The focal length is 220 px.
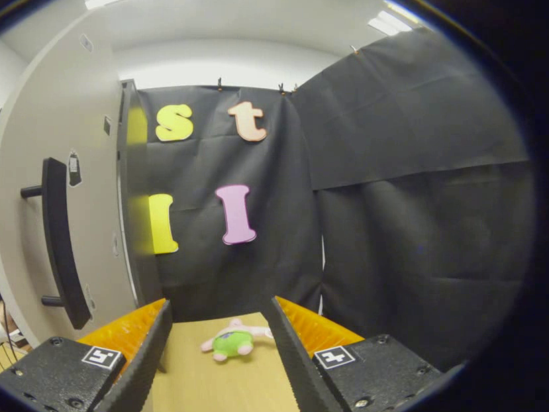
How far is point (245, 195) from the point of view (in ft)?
2.889

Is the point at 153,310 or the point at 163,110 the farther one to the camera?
the point at 163,110

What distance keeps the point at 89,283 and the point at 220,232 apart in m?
0.681

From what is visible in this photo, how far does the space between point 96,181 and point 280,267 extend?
801 mm

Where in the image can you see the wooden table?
(217, 393)

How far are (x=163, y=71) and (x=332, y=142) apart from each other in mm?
998

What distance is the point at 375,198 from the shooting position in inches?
26.88

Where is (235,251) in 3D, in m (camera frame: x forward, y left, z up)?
(0.850, 0.158, -0.214)

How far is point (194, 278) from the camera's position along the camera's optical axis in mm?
789

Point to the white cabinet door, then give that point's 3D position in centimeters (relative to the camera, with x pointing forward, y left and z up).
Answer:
(59,195), at (8.3, 13.6, 1.2)

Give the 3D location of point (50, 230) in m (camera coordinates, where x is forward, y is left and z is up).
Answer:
(0.069, 0.125, -0.014)

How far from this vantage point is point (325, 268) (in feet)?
2.975

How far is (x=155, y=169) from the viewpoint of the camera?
789 millimetres

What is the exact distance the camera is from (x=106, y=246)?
0.243 metres

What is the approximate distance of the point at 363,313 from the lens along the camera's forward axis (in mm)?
694

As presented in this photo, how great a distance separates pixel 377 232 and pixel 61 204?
788mm

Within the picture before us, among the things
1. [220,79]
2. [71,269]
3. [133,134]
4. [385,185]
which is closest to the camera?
[71,269]

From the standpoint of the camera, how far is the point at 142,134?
0.516 metres

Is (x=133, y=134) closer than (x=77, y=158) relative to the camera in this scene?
No
